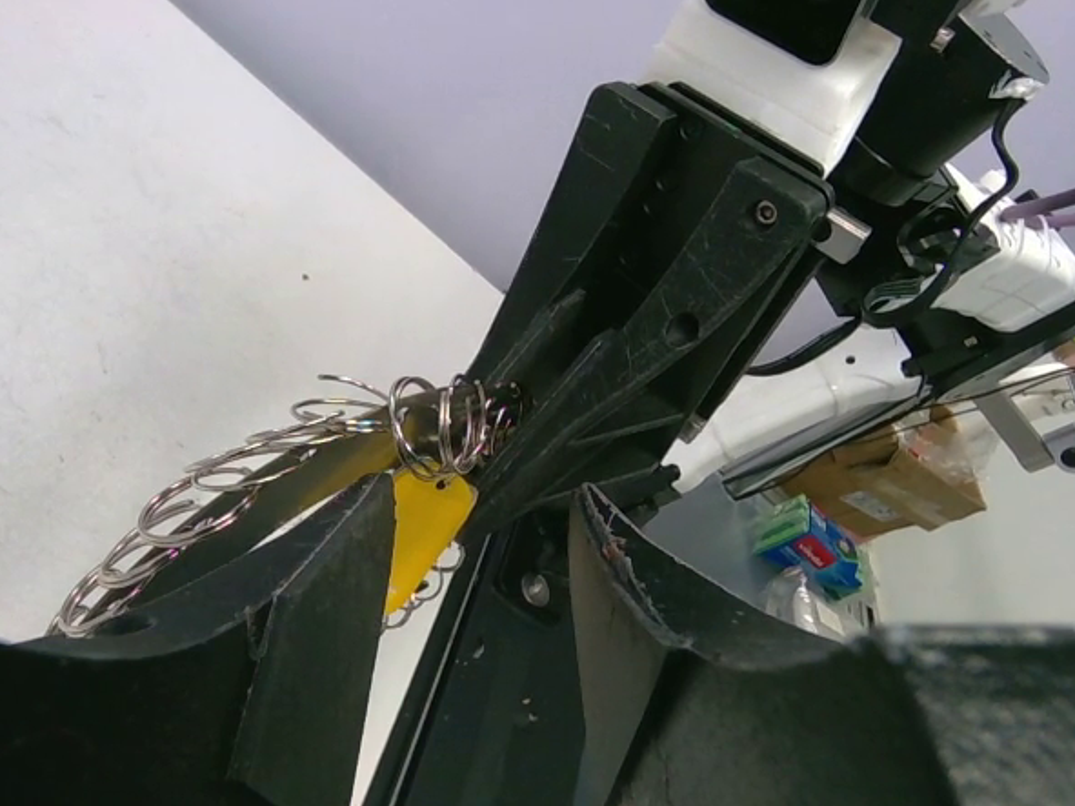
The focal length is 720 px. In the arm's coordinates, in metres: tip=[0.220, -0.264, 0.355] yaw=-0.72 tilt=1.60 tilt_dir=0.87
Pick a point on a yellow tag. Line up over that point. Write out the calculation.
Yellow tag: pixel (430, 508)
Spot straight below the gripper: (86, 797)
Error right in the picture ≈ 0.007 m
Error up in the picture ≈ 0.014 m
Picture right, in the arm's axes = (cos(yaw), sin(yaw)) = (cos(-0.72), sin(-0.72)) = (0.752, -0.659)
Picture up, in the arm's axes = (-sin(yaw), cos(yaw)) = (0.659, 0.752)
Move = error right × picture right + error up × picture up = 0.007 × (0.752, -0.659) + 0.014 × (0.659, 0.752) = (0.014, 0.006) m
New position = tip + move = (0.220, -0.264) + (0.014, 0.006) = (0.234, -0.258) m
Length of the move = √(0.014² + 0.006²) = 0.015 m
Already lined up (within 0.02 m)? 0.015 < 0.02, so yes
